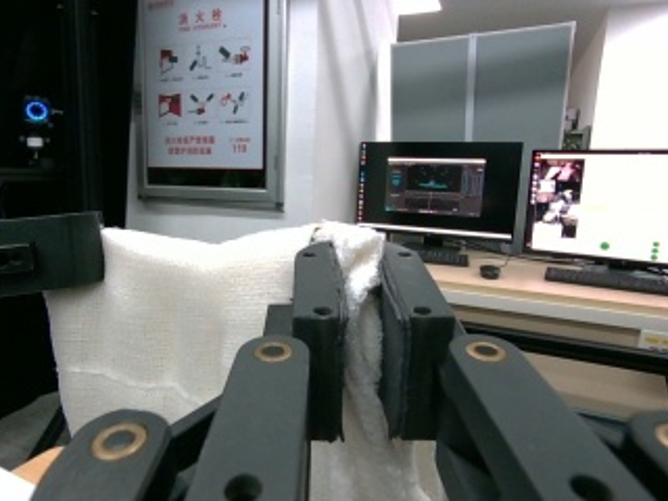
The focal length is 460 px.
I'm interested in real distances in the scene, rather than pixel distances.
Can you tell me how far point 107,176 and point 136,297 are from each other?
151.1 centimetres

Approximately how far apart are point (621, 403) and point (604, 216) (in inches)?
22.99

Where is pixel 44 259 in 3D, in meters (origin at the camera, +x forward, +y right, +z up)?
(0.142, -0.094, -0.003)

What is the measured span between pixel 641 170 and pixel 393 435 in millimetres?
1660

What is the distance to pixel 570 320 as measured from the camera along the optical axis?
124.7 centimetres

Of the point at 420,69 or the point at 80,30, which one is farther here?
the point at 420,69

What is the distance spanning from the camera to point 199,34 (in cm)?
154.0

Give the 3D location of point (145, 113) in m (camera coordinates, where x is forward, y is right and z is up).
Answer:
(1.681, -0.715, 0.518)

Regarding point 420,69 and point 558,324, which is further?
point 420,69

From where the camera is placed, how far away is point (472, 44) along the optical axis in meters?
1.82

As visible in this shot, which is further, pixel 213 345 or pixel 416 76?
pixel 416 76

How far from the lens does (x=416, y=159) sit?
177.5 cm

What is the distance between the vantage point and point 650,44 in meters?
3.13

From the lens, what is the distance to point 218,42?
151.9 centimetres

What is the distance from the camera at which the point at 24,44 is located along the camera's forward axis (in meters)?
1.39

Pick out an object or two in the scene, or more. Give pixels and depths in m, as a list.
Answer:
- towel [176,322]: 0.135 m

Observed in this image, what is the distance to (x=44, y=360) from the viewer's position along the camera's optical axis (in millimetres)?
1841

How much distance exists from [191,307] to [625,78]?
389.8cm
